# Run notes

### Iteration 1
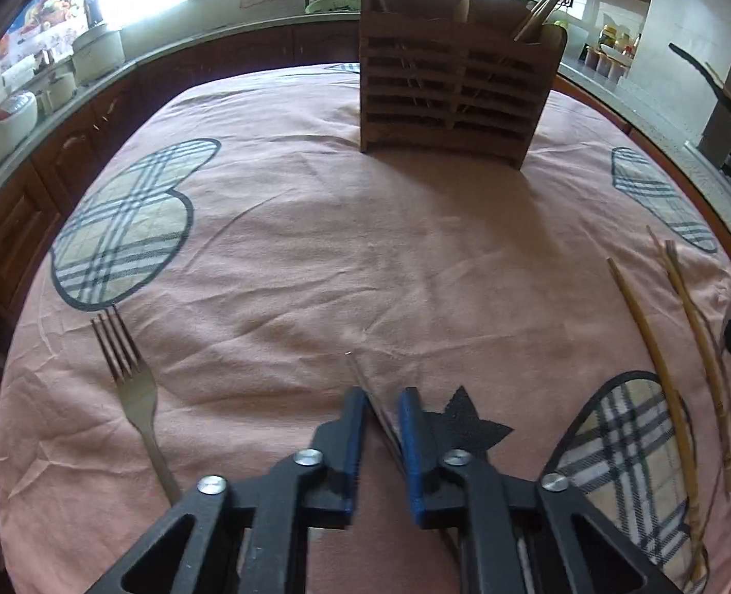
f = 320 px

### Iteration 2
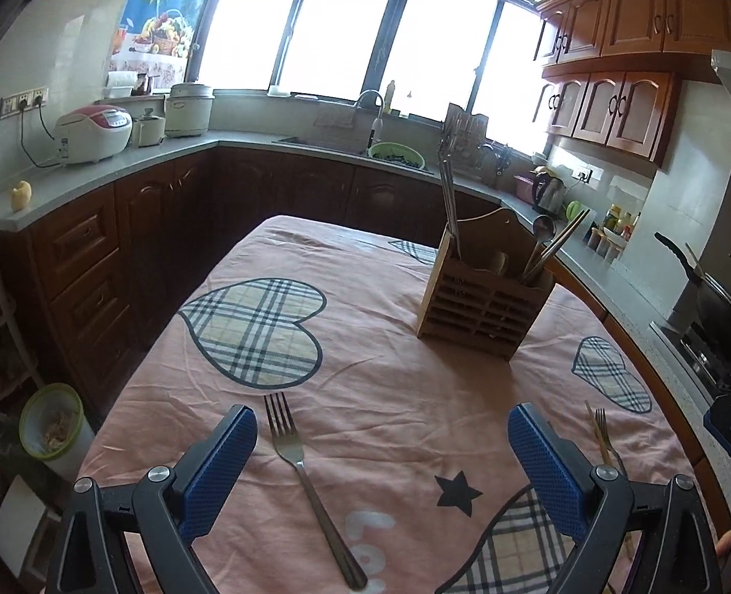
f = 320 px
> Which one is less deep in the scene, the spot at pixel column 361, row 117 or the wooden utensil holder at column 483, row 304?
The wooden utensil holder at column 483, row 304.
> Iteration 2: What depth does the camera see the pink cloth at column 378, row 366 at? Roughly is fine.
~38 cm.
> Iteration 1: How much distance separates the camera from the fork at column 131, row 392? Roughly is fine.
~13 cm.
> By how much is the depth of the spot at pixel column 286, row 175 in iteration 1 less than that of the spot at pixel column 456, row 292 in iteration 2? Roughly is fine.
18 cm.
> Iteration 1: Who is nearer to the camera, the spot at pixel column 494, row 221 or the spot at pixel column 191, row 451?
The spot at pixel column 191, row 451.
